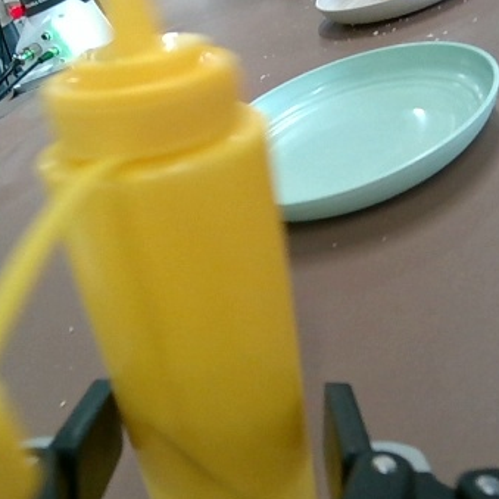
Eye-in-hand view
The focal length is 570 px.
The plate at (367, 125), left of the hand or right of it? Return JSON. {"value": "right"}
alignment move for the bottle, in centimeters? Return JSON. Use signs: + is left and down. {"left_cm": 0.4, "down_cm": -5.9}
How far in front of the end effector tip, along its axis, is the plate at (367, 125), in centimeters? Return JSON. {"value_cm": 23.1}
